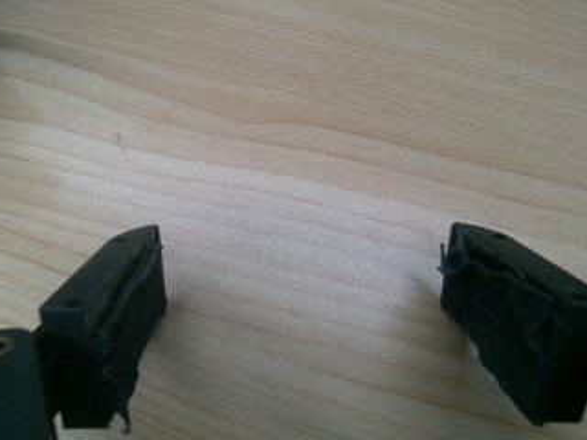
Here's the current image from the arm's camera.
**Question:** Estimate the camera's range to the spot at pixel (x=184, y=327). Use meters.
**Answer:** 0.103 meters

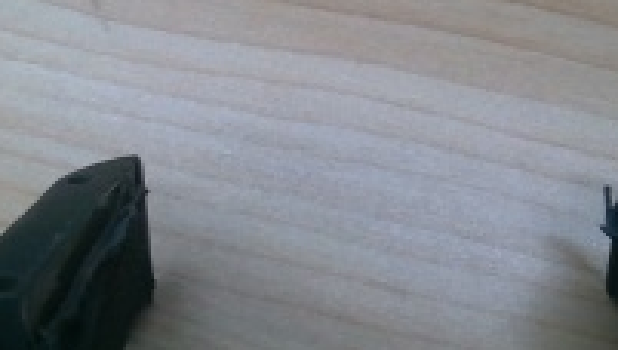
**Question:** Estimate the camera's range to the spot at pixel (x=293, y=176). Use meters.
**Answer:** 0.118 meters

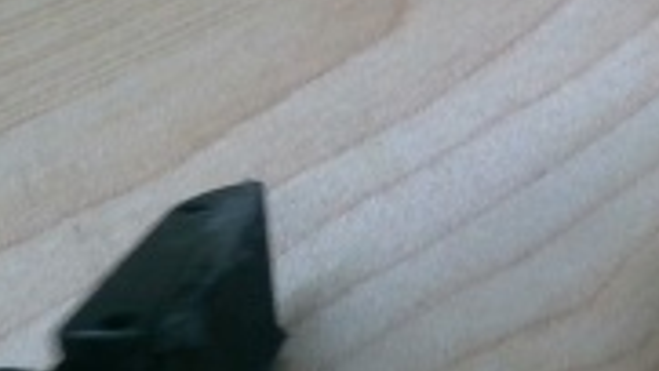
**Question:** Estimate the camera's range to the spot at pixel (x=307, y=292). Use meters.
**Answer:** 0.118 meters

